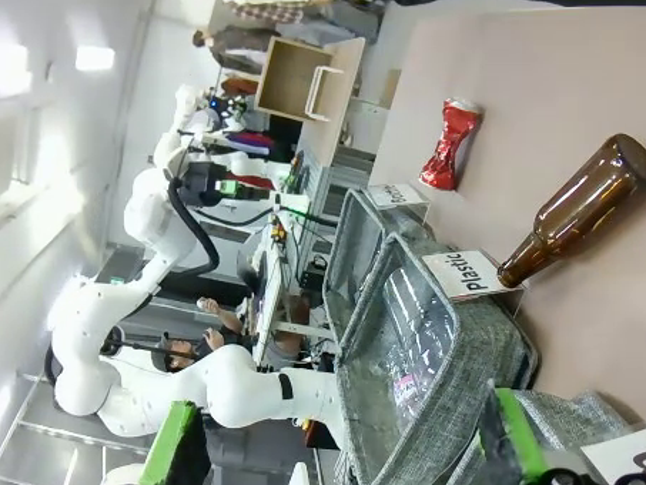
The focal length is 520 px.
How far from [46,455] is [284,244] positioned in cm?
226.1

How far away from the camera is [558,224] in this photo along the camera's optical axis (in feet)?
1.30

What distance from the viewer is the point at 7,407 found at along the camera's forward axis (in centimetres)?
318.7

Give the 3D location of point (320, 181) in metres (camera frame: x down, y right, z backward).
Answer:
(-0.280, -0.013, -2.382)

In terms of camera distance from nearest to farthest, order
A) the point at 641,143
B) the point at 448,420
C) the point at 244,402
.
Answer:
1. the point at 641,143
2. the point at 448,420
3. the point at 244,402

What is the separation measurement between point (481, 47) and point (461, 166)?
18.5 centimetres

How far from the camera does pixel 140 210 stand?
3.509 feet

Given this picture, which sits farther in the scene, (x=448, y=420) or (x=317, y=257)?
(x=317, y=257)

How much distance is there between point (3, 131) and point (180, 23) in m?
3.29

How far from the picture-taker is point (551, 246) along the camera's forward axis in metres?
0.41

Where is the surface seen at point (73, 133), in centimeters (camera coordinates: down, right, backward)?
(-95.2, -212.9, -402.7)

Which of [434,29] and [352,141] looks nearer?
[434,29]

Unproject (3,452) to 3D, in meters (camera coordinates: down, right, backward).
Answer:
(1.419, -2.217, -2.892)

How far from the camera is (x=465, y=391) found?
1.450ft

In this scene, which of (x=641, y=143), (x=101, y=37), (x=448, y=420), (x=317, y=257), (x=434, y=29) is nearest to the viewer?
(x=641, y=143)

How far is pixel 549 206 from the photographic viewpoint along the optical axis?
409 millimetres

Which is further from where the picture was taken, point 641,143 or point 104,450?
point 104,450

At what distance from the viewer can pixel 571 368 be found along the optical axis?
407mm

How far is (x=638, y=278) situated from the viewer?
35.1 cm

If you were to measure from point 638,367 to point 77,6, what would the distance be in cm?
431.2

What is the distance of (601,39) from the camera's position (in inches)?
17.14

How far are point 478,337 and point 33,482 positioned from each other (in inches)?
136.72

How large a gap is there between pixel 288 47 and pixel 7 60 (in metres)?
1.74
